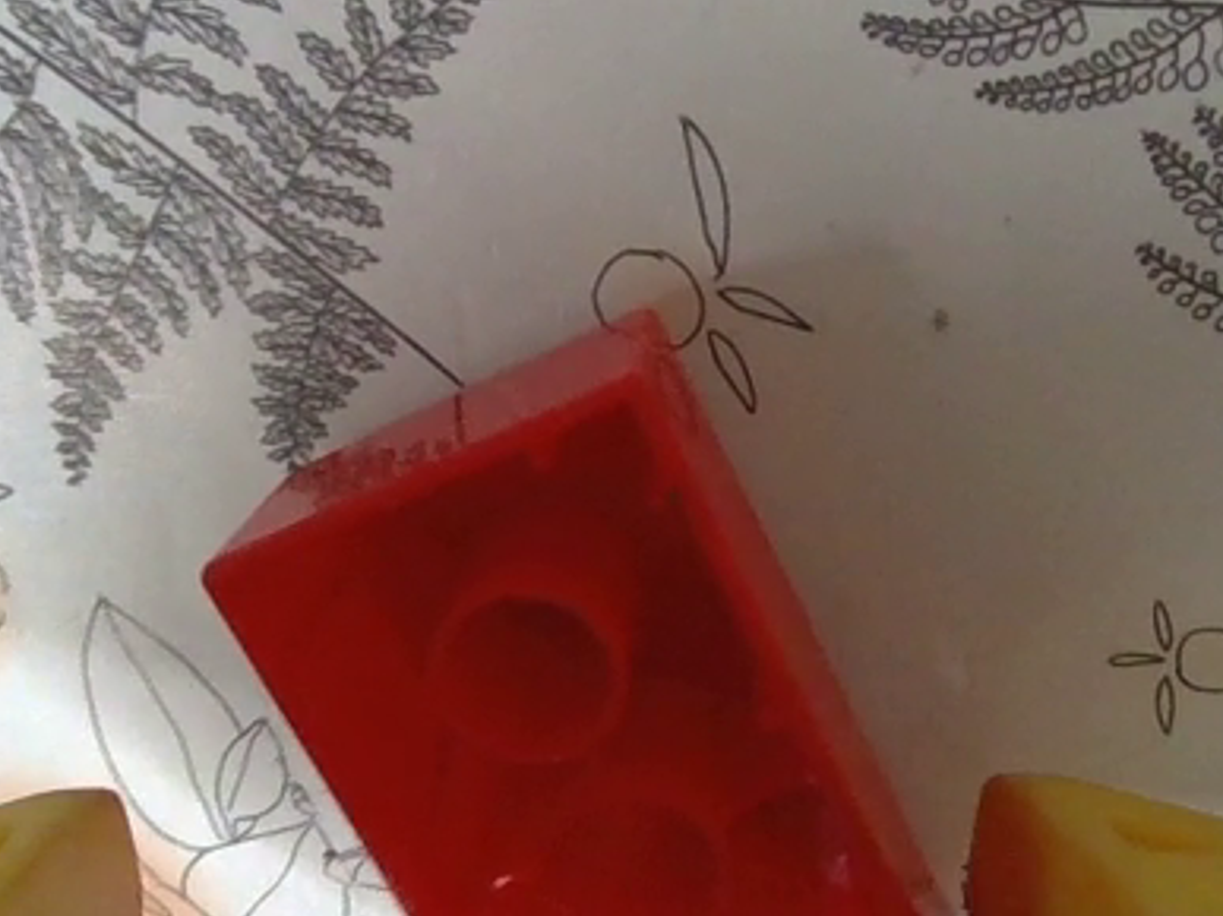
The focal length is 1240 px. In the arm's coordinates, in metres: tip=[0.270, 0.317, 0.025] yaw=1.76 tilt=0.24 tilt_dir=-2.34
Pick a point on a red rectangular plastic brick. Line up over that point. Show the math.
Red rectangular plastic brick: pixel (564, 658)
Spot straight below the gripper: (555, 841)
Error right in the image ≈ 0.002 m
Error up in the image ≈ 0.021 m
Image right, in the arm's axes = (cos(yaw), sin(yaw)) = (cos(1.76), sin(1.76)) = (-0.188, 0.982)
Image up, in the arm's axes = (-sin(yaw), cos(yaw)) = (-0.982, -0.188)
Move = error right × image right + error up × image up = 0.002 × (-0.188, 0.982) + 0.021 × (-0.982, -0.188) = (-0.021, -0.002) m
Goal = tip + move = (0.270, 0.317) + (-0.021, -0.002) = (0.249, 0.315) m
Distance to move = √((-0.021)² + (-0.002)²) = 0.021 m
Already lined up (within 0.02 m)? 0.021 ≥ 0.02, so no
